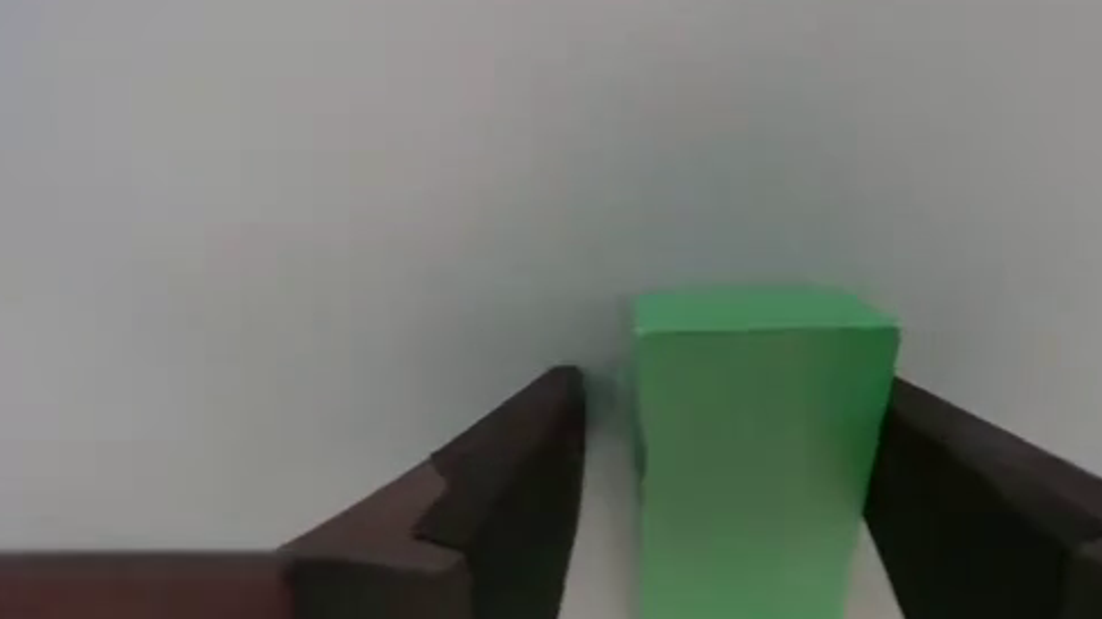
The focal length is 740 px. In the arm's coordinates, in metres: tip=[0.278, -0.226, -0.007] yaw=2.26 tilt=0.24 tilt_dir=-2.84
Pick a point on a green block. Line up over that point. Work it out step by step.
Green block: at (763, 359)
Going straight down, the gripper lands at: (713, 402)
Gap right in the image: about 0.002 m
Gap up in the image: about 0.012 m
Image right, in the arm's axes = (cos(yaw), sin(yaw)) = (cos(2.26), sin(2.26)) = (-0.636, 0.772)
Image up, in the arm's axes = (-sin(yaw), cos(yaw)) = (-0.772, -0.636)
Move = gap right * image right + gap up * image up = 0.002 * (-0.636, 0.772) + 0.012 * (-0.772, -0.636) = (-0.011, -0.006) m
Goal = tip + move = (0.278, -0.226) + (-0.011, -0.006) = (0.267, -0.232) m
Distance to move = sqrt((-0.011)^2 + (-0.006)^2) = 0.013 m
Already lined up (within 0.02 m)? 0.013 < 0.02, so yes
